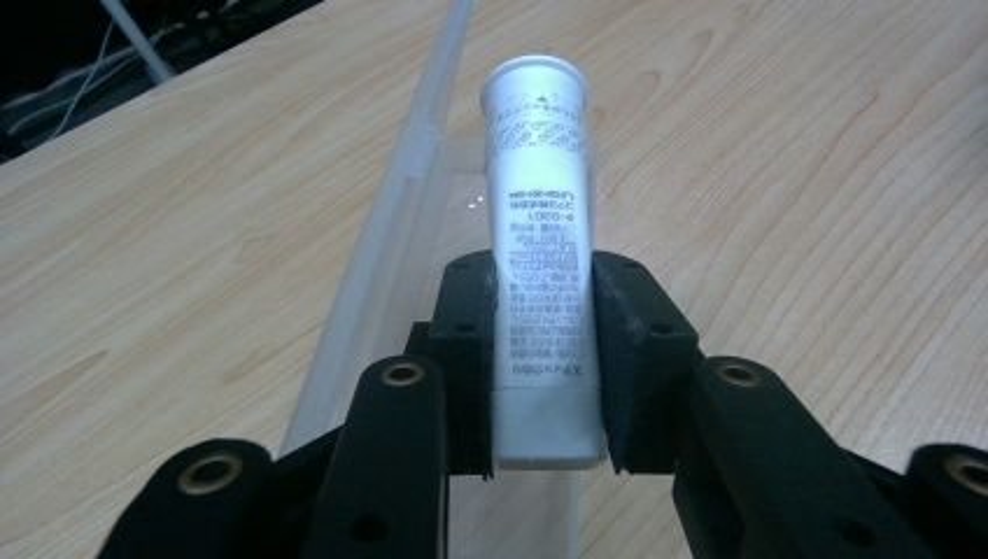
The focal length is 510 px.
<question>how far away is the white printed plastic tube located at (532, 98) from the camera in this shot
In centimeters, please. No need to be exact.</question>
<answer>12 cm</answer>
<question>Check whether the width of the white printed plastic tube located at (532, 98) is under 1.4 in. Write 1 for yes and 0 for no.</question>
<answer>1</answer>
